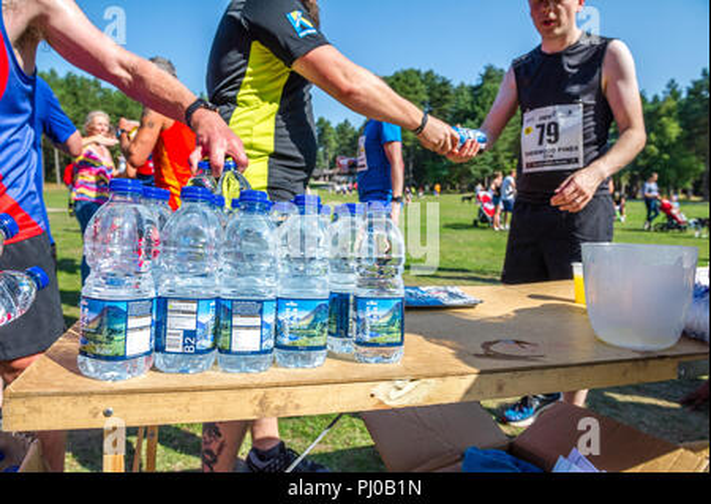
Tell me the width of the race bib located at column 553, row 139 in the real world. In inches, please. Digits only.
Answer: 8.3
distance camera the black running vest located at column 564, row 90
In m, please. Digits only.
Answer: 1.756
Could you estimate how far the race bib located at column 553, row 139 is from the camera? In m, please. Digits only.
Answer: 1.775
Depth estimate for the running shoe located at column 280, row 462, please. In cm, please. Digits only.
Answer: 144.9
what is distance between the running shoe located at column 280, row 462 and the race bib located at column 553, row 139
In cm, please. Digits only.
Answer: 119.3
